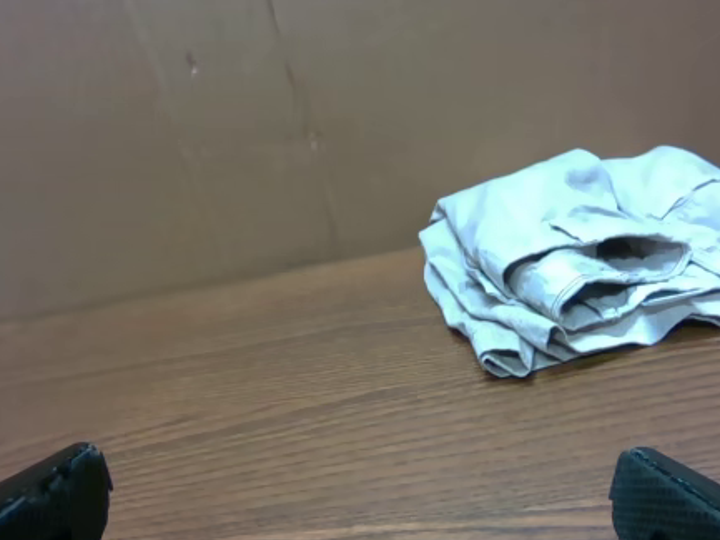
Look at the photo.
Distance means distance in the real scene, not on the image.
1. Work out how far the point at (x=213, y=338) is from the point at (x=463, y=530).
341 millimetres or so.
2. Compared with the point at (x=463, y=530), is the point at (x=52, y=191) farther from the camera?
Yes
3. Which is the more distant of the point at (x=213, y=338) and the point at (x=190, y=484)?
Looks like the point at (x=213, y=338).
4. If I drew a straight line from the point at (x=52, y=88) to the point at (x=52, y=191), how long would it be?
roughly 122 millimetres
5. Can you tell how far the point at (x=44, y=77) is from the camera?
It's roughly 582 millimetres from the lens.
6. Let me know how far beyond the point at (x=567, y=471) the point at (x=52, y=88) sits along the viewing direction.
By about 282 millimetres.
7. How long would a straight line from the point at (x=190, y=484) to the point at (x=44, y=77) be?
That's roughly 474 millimetres.
